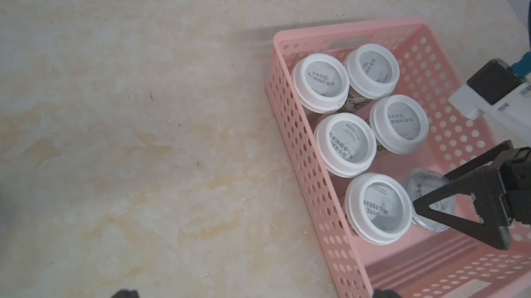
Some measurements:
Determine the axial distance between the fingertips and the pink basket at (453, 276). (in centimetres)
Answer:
14.5 centimetres
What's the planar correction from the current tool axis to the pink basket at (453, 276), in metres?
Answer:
0.253 metres to the right, 0.175 metres down
